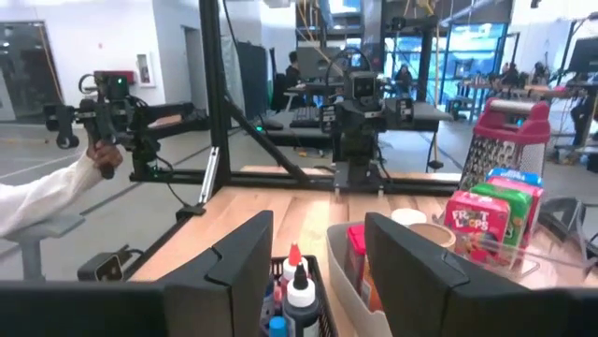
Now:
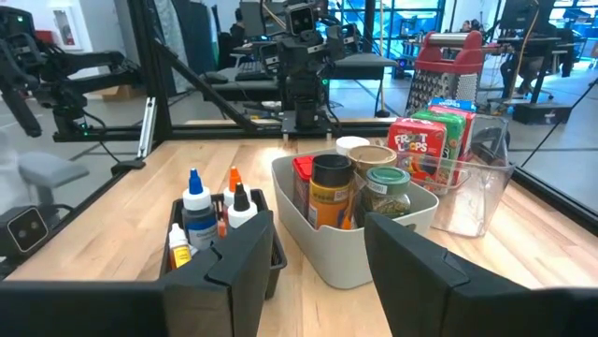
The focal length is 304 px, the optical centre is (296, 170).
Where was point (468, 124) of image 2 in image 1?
[535, 202]
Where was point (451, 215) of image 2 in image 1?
hidden
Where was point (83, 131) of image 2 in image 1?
[154, 173]
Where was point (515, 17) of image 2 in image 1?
[587, 61]
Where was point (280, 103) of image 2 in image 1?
[332, 152]
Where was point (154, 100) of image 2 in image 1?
[218, 149]
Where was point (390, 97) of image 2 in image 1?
[443, 139]
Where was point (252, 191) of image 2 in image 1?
[307, 258]
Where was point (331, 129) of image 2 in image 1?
[383, 186]
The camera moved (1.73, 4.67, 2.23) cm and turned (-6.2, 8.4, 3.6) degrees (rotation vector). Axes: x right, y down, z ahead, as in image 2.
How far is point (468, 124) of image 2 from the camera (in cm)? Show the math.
In image 1: (535, 202)
Lens distortion: small
Without the rotation = (535, 202) rotated by (6.2, -8.4, -3.6) degrees = (470, 155)
Disparity in y = 155 - 124 = 31 px
Pixels from centre = 155 - 170 = -15 px
Depth = (focal length × move down - pixels from centre × move ahead) / disparity = (304 × 4.67 - (-15) × 2.23) / 31 = (1419.68 - (-33.45)) / 31 = 1453.13 / 31 = 46.9 cm
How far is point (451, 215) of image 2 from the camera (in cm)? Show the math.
In image 1: hidden, so can't triangulate
Depth by eye ≈ 39.9 cm
